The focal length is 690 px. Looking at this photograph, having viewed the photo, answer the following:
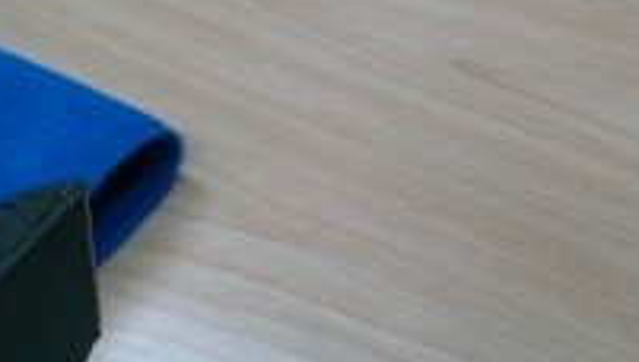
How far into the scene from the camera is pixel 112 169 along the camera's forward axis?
0.643 feet

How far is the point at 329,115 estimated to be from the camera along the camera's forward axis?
0.227 m

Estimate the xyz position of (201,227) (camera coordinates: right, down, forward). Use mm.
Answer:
(-34, 13, 201)

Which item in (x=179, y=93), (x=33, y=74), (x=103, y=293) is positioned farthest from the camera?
(x=179, y=93)

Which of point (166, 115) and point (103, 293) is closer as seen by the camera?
point (103, 293)

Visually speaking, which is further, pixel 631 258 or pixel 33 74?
pixel 33 74

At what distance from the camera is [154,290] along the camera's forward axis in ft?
0.617

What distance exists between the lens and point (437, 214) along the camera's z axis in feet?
0.649

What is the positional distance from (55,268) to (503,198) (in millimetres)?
145

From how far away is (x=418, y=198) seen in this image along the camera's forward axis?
202mm

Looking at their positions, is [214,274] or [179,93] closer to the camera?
[214,274]

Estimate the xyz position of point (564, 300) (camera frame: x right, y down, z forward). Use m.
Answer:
(0.063, 0.031, 0.177)

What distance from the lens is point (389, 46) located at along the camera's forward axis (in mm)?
247

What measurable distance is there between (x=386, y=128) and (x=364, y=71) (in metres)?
0.029

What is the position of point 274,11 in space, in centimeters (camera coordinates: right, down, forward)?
(-1.7, -6.6, 26.5)

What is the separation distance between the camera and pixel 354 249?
0.630 feet

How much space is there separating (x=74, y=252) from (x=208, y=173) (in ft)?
0.419

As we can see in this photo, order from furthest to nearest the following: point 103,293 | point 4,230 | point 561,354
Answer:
point 103,293
point 561,354
point 4,230

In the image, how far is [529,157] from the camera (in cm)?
20.9

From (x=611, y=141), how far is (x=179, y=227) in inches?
5.25

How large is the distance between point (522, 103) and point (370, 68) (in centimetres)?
5.3

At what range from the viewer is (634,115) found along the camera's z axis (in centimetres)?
21.7
